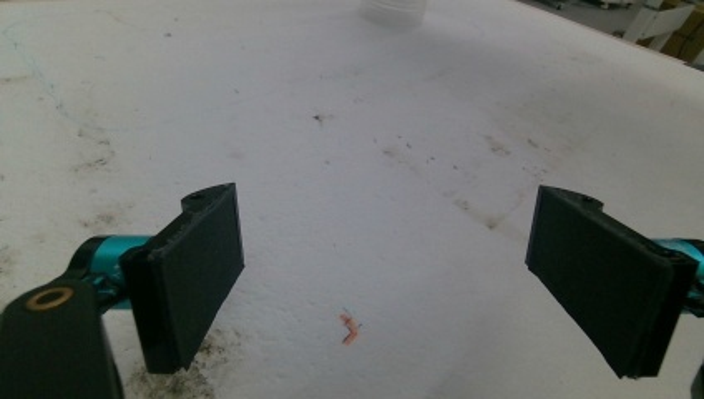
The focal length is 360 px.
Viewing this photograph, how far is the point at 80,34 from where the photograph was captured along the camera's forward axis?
26.1 cm

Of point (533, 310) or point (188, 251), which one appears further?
point (533, 310)

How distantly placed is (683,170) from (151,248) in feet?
1.086

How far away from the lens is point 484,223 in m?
0.181

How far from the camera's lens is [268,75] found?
0.259 metres

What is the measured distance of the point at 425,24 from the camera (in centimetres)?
40.6

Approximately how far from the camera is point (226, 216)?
3.84 inches

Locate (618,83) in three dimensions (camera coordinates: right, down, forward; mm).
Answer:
(271, -118, 363)

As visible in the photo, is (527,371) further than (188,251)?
Yes

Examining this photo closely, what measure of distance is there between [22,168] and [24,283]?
0.066 metres

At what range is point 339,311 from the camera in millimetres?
133

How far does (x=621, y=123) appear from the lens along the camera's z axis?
29.4 cm

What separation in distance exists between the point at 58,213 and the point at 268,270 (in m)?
0.088

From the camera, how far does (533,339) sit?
13.8cm

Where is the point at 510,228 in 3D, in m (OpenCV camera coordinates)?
(0.080, 0.015, 0.181)

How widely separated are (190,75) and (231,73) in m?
0.027

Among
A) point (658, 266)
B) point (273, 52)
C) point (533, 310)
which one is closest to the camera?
point (658, 266)

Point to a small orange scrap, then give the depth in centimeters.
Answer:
(351,328), 12.9 centimeters
